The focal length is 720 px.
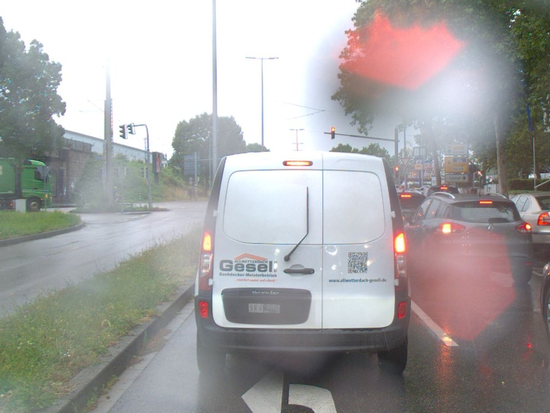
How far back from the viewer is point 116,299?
27.3 feet

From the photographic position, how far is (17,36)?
112 feet

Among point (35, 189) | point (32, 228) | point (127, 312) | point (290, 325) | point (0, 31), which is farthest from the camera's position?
point (35, 189)

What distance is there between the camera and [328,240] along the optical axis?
5455 millimetres

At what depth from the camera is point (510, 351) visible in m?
11.1

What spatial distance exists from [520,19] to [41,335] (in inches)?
571

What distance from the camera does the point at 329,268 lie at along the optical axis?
545 cm

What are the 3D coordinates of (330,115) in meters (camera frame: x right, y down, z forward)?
(0.43, -0.67, 5.48)

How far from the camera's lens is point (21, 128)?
3087 cm

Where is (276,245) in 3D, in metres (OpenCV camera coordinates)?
(0.02, 0.28, 5.48)

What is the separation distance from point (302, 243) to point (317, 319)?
0.56 meters

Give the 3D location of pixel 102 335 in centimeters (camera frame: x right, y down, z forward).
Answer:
(-157, 112, 666)

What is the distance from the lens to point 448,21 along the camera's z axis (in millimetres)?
17006

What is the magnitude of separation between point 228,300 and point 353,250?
102 centimetres

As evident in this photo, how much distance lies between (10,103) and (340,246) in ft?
100

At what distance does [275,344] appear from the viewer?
540cm

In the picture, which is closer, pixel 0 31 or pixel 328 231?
pixel 328 231

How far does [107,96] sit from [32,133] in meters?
21.0

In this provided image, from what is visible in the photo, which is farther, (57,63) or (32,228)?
(57,63)

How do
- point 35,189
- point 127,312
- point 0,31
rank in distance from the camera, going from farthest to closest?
point 35,189
point 0,31
point 127,312

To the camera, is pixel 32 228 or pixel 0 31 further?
pixel 0 31

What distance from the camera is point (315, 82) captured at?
5490 millimetres

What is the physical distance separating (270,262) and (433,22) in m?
13.6
